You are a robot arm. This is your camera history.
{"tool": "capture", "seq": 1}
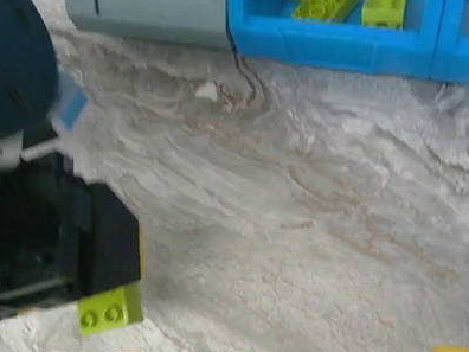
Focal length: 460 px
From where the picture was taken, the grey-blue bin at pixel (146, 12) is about 39.3 cm away.
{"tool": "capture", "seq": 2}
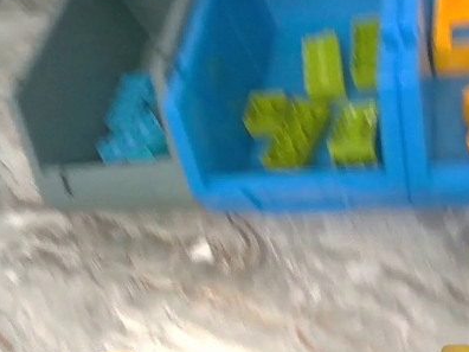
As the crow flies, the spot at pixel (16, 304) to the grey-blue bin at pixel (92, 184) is 14.2 cm.
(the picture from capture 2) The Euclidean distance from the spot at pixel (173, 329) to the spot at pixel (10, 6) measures 63.9 cm.
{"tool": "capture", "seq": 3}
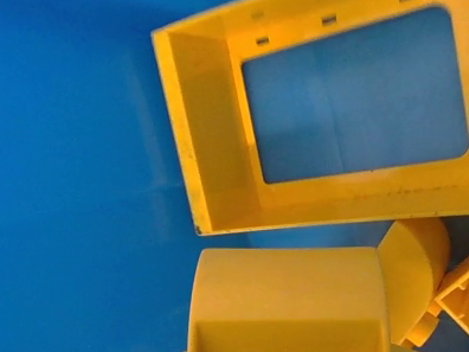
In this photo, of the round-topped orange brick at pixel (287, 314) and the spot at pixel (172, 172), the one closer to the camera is the round-topped orange brick at pixel (287, 314).
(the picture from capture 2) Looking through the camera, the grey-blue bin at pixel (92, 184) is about 39.2 cm away.
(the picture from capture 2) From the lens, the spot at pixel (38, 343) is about 40.0 cm away.
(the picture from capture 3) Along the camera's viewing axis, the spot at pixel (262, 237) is 17.0 cm out.
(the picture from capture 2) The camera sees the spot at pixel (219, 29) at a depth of 35.6 cm.
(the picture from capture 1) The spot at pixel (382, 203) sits 32.1 cm from the camera.
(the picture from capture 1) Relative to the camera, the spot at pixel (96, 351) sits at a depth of 32.8 cm.
